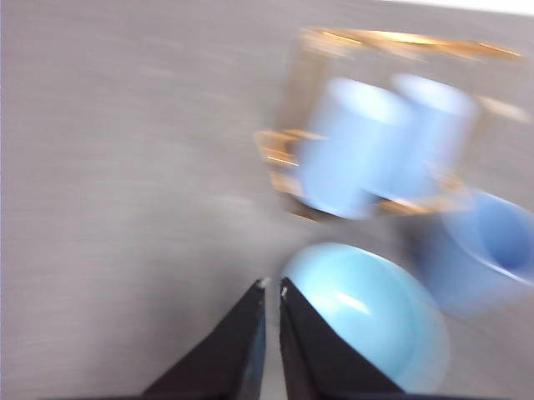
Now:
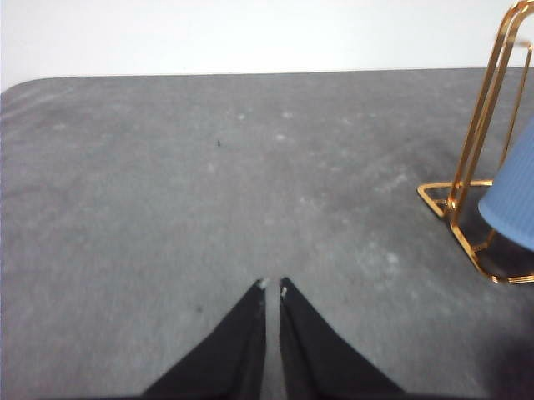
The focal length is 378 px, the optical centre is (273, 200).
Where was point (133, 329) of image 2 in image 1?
[51, 262]
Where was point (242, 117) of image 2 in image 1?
[139, 46]
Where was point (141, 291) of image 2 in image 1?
[53, 232]
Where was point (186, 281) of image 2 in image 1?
[89, 224]
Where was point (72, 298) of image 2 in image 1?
out of view
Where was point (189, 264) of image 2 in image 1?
[92, 209]
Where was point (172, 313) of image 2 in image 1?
[80, 250]
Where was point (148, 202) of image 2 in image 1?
[50, 146]
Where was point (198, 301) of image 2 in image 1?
[100, 240]
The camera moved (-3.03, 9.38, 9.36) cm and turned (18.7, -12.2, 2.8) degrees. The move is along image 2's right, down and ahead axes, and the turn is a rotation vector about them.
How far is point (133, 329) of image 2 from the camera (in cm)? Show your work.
Match in image 1: (51, 262)
Lens distortion: small
Corrected for the turn = (51, 262) rotated by (-18.7, 12.2, -2.8) degrees = (137, 397)
Parallax in y = 397 - 329 = 68 px
Pixels from centre = 397 - 200 = 197 px
Depth = (focal length * move down - pixels from centre * move ahead) / parallax = (378 * 9.38 - 197 * 9.36) / 68 = (3545.64 - 1843.92) / 68 = 1701.72 / 68 = 25.0 cm
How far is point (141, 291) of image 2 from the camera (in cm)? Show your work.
Match in image 1: (53, 232)
Lens distortion: small
Corrected for the turn = (53, 232) rotated by (-18.7, 12.2, -2.8) degrees = (142, 364)
Parallax in y = 364 - 291 = 73 px
Pixels from centre = 364 - 200 = 164 px
Depth = (focal length * move down - pixels from centre * move ahead) / parallax = (378 * 9.38 - 164 * 9.36) / 73 = (3545.64 - 1535.04) / 73 = 2010.6 / 73 = 27.5 cm
